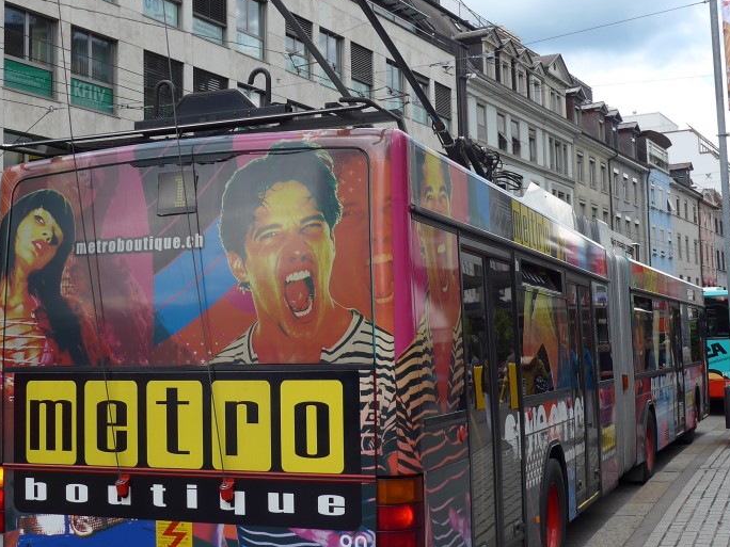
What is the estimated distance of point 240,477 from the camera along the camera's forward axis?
16.6ft

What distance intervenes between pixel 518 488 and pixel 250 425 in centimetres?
235

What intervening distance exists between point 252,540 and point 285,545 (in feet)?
0.54

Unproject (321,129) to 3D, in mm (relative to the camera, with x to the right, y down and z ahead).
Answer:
(-212, -704, 5210)

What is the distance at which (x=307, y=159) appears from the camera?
16.8 feet

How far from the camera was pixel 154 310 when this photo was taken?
5.31 m

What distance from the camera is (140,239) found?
5356 mm

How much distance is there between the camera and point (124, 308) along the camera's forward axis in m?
5.38

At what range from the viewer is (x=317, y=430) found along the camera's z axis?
4.97 m

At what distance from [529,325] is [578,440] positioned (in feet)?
6.47

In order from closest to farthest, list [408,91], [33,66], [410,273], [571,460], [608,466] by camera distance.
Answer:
1. [410,273]
2. [571,460]
3. [608,466]
4. [33,66]
5. [408,91]

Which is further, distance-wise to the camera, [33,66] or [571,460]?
[33,66]

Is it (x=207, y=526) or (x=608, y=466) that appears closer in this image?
(x=207, y=526)

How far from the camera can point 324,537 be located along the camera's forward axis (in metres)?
4.93

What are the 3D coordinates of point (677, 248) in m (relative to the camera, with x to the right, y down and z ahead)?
(20.92, -1.66, 72.99)

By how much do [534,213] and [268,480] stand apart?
3.51 m

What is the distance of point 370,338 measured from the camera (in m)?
4.91

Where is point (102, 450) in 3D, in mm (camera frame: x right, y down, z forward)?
(-1329, 898, 5372)

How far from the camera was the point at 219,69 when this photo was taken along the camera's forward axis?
2917 centimetres

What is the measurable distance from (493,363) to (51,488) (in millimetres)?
2582

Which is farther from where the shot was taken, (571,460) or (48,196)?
(571,460)

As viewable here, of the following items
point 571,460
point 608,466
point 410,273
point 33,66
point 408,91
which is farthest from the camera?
point 408,91

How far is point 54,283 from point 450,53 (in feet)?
131
